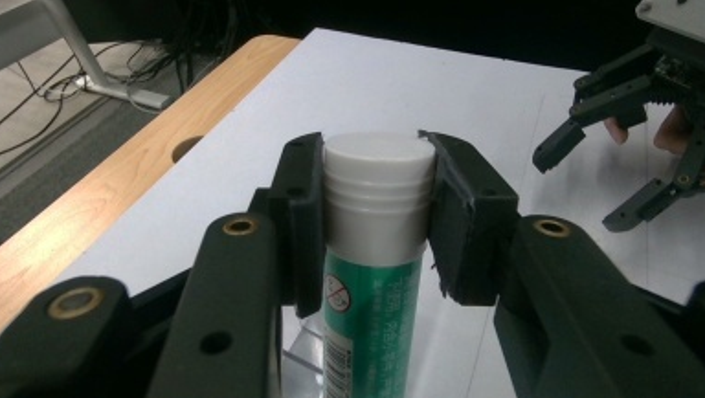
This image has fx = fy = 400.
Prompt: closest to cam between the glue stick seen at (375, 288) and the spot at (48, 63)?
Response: The glue stick seen at (375, 288).

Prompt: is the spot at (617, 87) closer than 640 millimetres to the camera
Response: Yep.

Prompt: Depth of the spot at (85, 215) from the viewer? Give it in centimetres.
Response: Roughly 36 centimetres.

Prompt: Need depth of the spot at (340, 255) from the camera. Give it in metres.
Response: Roughly 0.09 metres.

